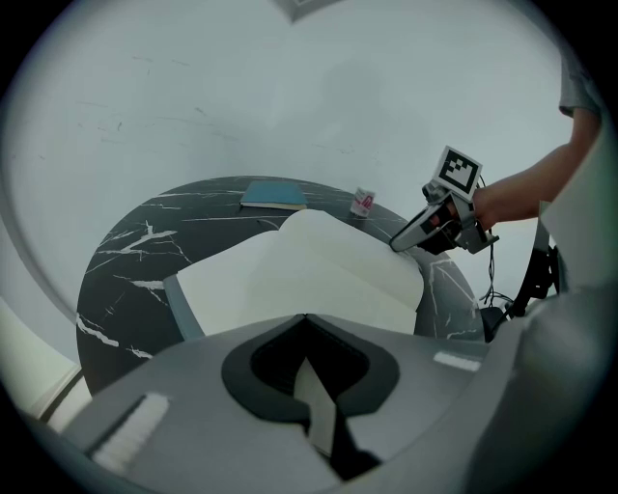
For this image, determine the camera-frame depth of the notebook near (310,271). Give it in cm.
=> About 16.2 cm from the camera.
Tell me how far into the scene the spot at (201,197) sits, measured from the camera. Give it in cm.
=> That's 30.3 cm.
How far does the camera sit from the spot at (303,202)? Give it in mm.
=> I'd say 337 mm.
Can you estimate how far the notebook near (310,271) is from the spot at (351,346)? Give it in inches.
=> I'd say 4.1 in.
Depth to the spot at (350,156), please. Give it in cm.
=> Its depth is about 56.4 cm.
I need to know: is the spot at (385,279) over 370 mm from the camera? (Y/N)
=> N
